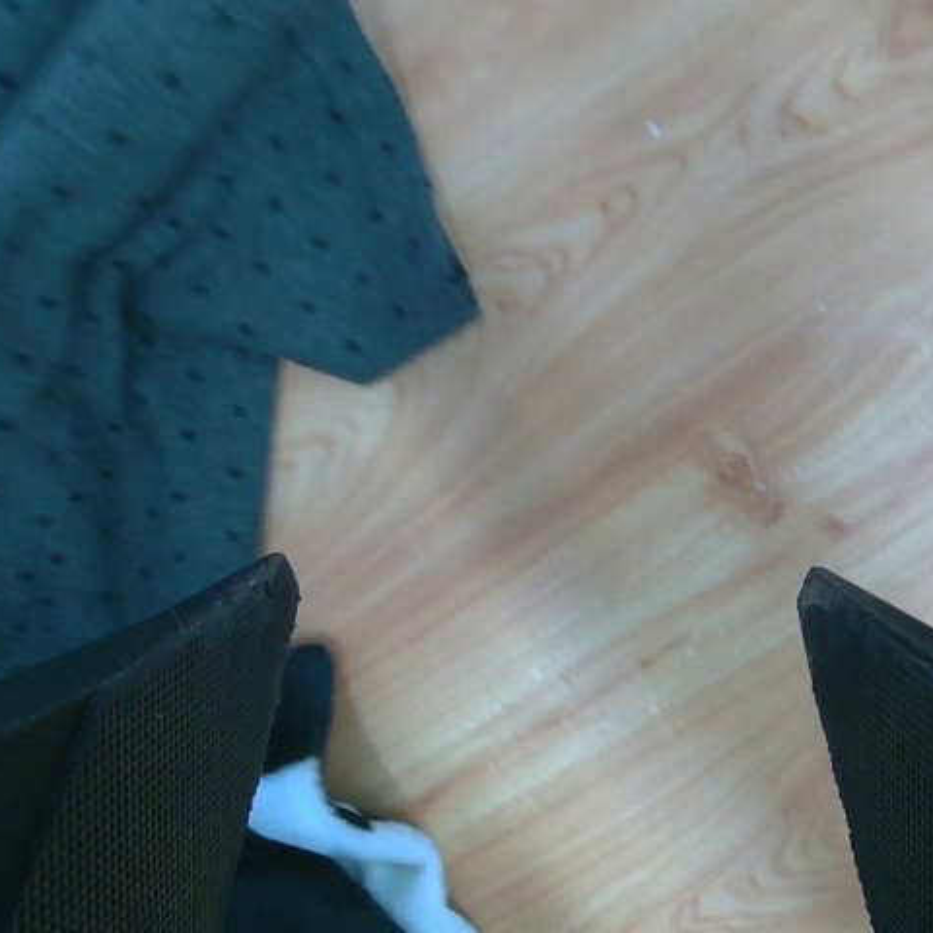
the cloth located at column 70, row 205 forward separation from fingertips along the approach axis:
0.125 metres.
the cloth located at column 70, row 205 left-right relation to gripper:
Left.
